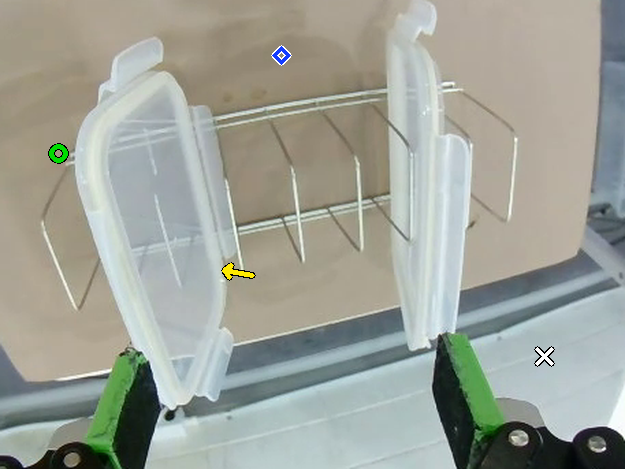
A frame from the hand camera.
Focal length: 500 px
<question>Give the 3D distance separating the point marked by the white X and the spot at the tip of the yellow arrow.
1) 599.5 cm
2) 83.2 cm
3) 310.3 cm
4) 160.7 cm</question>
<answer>4) 160.7 cm</answer>
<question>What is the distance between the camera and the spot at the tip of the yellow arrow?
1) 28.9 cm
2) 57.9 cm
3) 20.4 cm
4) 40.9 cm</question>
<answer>4) 40.9 cm</answer>
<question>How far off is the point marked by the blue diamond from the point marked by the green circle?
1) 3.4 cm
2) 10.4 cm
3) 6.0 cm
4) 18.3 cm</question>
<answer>4) 18.3 cm</answer>
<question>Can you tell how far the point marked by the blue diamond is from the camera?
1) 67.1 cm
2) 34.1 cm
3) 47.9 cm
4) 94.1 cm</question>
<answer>2) 34.1 cm</answer>
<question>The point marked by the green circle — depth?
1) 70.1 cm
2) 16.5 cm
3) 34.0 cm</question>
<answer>3) 34.0 cm</answer>
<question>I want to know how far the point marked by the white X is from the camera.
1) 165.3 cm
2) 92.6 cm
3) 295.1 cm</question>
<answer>1) 165.3 cm</answer>
